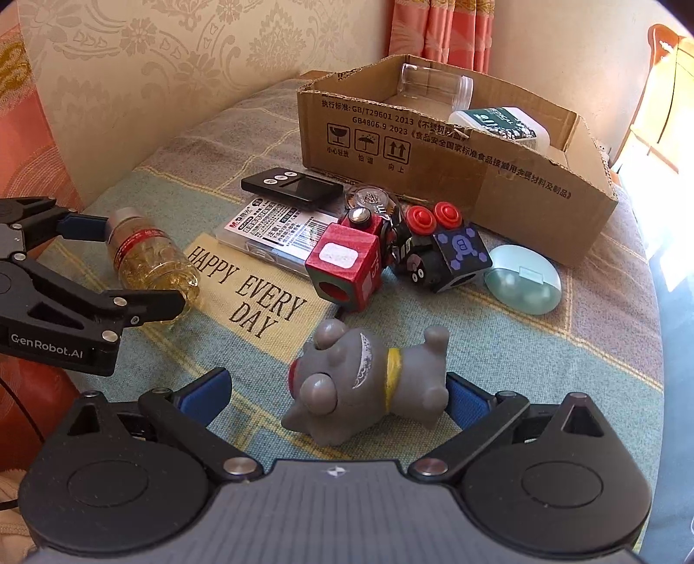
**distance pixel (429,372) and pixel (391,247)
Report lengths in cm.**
~8.2 centimeters

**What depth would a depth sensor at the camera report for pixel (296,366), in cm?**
Depth: 14.3 centimeters.

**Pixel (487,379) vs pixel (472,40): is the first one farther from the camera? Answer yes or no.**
No.

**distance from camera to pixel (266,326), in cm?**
Roughly 18.5 centimeters.

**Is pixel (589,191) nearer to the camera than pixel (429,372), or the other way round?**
Pixel (429,372) is nearer.

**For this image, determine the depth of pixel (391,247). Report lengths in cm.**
Pixel (391,247) sits about 18.1 centimeters away.

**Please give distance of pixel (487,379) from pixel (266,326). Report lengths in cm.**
About 13.1 centimeters apart.

